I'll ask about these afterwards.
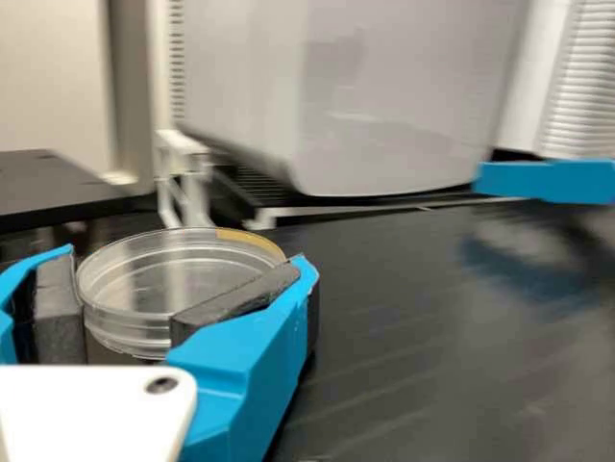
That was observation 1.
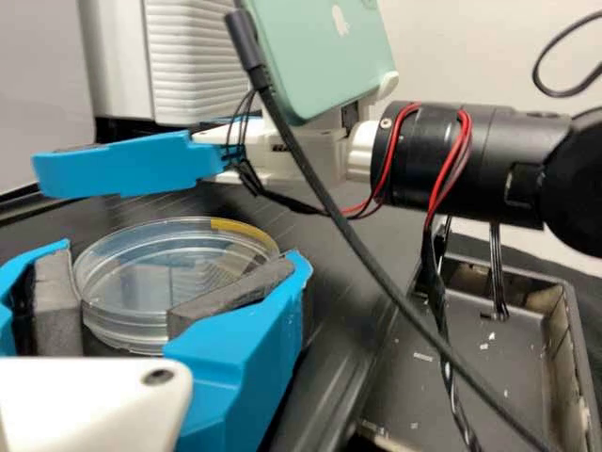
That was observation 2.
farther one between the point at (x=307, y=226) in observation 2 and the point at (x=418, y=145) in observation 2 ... point at (x=307, y=226) in observation 2
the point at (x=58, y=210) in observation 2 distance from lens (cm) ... 28.7
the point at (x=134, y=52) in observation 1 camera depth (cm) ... 33.5
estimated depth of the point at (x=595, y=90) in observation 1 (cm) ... 41.9
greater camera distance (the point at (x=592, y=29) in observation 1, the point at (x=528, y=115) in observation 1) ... point at (x=528, y=115) in observation 1
